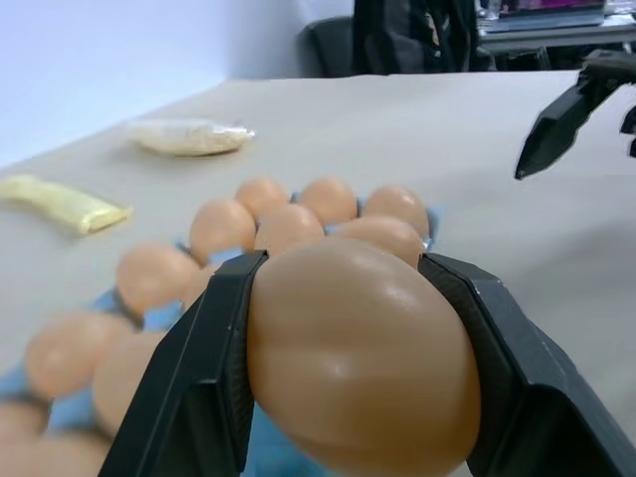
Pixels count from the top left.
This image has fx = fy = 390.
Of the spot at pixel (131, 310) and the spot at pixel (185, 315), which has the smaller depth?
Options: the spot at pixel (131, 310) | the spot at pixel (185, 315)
the spot at pixel (185, 315)

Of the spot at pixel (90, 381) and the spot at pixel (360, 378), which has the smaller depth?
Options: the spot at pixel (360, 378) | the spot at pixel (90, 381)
the spot at pixel (360, 378)

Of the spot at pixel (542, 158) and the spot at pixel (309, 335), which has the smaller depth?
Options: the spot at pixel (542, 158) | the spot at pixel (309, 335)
the spot at pixel (309, 335)

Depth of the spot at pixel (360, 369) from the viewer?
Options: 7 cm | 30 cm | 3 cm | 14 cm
7 cm

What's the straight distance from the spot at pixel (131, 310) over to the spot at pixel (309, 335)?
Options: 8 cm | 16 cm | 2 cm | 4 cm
16 cm

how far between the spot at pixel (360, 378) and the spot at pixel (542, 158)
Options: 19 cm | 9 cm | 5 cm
19 cm

